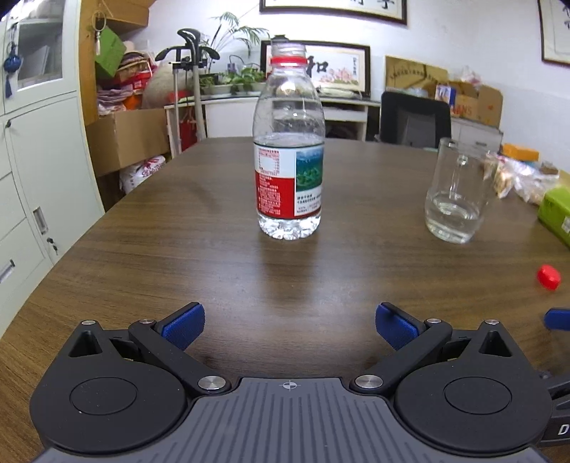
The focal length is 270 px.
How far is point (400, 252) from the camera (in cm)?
23.8
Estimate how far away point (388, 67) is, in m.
1.70
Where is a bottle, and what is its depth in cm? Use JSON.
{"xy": [289, 116], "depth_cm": 18.8}
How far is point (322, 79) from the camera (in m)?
1.78
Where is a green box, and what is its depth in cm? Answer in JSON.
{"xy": [107, 61], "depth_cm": 122.2}
